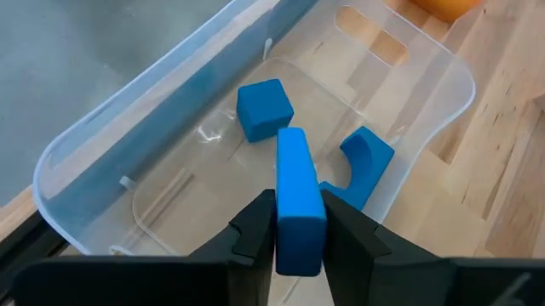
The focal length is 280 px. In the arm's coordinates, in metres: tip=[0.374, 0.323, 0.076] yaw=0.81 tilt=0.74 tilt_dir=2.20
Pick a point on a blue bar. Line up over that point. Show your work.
Blue bar: at (297, 200)
Where the gripper would land: (299, 203)
Gap right in the picture ≈ -0.006 m
Gap up in the picture ≈ -0.003 m
Picture right, in the arm's axes = (cos(yaw), sin(yaw)) = (cos(0.81), sin(0.81)) = (0.689, 0.724)
Picture up, in the arm's axes = (-sin(yaw), cos(yaw)) = (-0.724, 0.689)
Move = gap right · picture right + gap up · picture up = -0.006 · (0.689, 0.724) + (-0.003) · (-0.724, 0.689) = (-0.002, -0.006) m
New position = tip + move = (0.374, 0.323) + (-0.002, -0.006) = (0.372, 0.317) m
Distance to move = √((-0.002)² + (-0.006)²) = 0.006 m
Lined up before moving (within 0.02 m)? 0.006 < 0.02, so yes
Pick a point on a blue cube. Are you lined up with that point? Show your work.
Blue cube: at (265, 108)
Where the gripper would land: (299, 203)
Gap right in the picture ≈ -0.009 m
Gap up in the picture ≈ 0.072 m
Picture right, in the arm's axes = (cos(yaw), sin(yaw)) = (cos(0.81), sin(0.81)) = (0.689, 0.724)
Picture up, in the arm's axes = (-sin(yaw), cos(yaw)) = (-0.724, 0.689)
Move = gap right · picture right + gap up · picture up = -0.009 · (0.689, 0.724) + 0.072 · (-0.724, 0.689) = (-0.058, 0.043) m
New position = tip + move = (0.374, 0.323) + (-0.058, 0.043) = (0.316, 0.366) m
Distance to move = √((-0.058)² + 0.043²) = 0.072 m
Lined up (within 0.02 m)? 0.072 ≥ 0.02, so no
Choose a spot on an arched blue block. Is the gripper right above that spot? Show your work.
Arched blue block: at (362, 161)
Where the gripper would land: (299, 203)
Gap right in the picture ≈ 0.063 m
Gap up in the picture ≈ 0.044 m
Picture right, in the arm's axes = (cos(yaw), sin(yaw)) = (cos(0.81), sin(0.81)) = (0.689, 0.724)
Picture up, in the arm's axes = (-sin(yaw), cos(yaw)) = (-0.724, 0.689)
Move = gap right · picture right + gap up · picture up = 0.063 · (0.689, 0.724) + 0.044 · (-0.724, 0.689) = (0.012, 0.076) m
New position = tip + move = (0.374, 0.323) + (0.012, 0.076) = (0.386, 0.399) m
Distance to move = √(0.012² + 0.076²) = 0.077 m
Lined up (within 0.02 m)? 0.077 ≥ 0.02, so no
